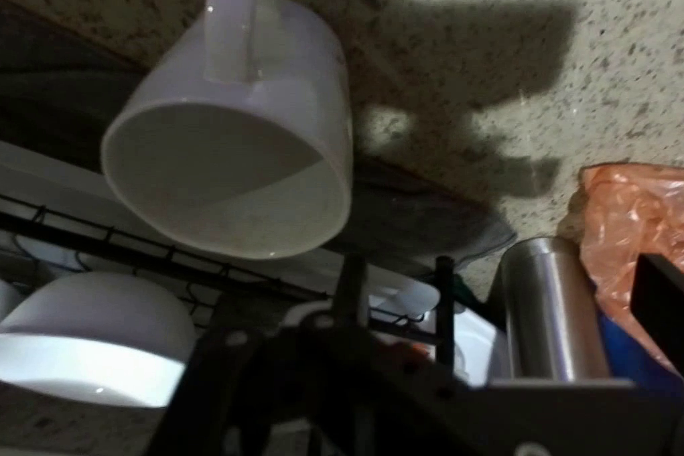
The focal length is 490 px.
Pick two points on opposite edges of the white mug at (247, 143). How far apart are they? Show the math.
Actual size ≈ 13.5 cm
Edges: (181, 243), (327, 25)
Size in the image = √((327 - 181)² + (243 - 25)²) = 262 px
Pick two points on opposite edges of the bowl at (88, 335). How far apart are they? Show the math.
Actual size ≈ 9.2 cm
Edges: (74, 399), (96, 273)
Size in the image = √((96 - 74)² + (399 - 273)²) = 128 px
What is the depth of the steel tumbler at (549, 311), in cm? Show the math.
Actual size ≈ 7.1 cm
Edges: (507, 321), (595, 302)
Size in the image = √((595 - 507)² + (321 - 302)²) = 90 px
Distance = focal length · actual size / size in the image = 490 · 7.1 / 90 = 38.7 cm
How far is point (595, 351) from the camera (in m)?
0.369
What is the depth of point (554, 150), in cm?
33.4
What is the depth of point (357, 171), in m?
0.347
